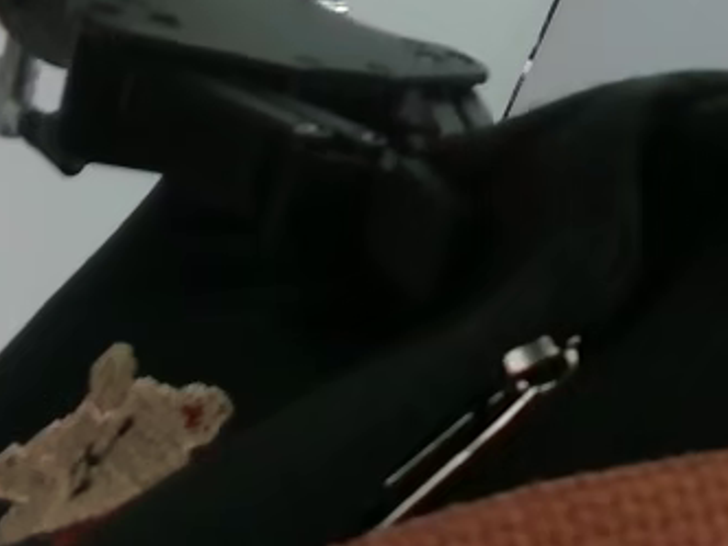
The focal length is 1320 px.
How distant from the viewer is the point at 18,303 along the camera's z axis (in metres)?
0.752

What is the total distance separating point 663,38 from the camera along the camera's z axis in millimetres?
810

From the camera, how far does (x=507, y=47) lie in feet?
2.876

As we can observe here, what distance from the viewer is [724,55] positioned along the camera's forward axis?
2.530 feet

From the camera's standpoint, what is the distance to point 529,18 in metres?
0.881

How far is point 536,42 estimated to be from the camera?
34.87 inches

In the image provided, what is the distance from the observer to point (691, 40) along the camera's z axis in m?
0.794

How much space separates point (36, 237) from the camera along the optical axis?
2.459 ft
